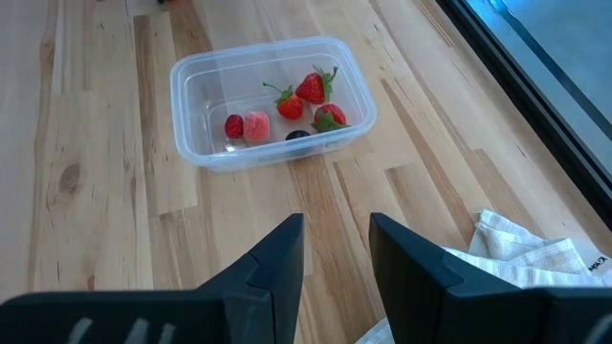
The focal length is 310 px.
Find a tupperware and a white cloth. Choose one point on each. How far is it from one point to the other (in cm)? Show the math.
Tupperware: pixel (217, 77), depth ≈ 31.5 cm
White cloth: pixel (534, 262), depth ≈ 25.2 cm
Offset in the image plane ≈ 32.6 cm
Depth offset = 31.5 - 25.2 = 6.3 cm
Distance = √(offset in the image plane² + depth offset²) = √(32.6² + 6.3²) = 33.2 cm
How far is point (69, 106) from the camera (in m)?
0.317
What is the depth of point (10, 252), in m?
0.249
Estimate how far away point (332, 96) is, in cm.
35.0
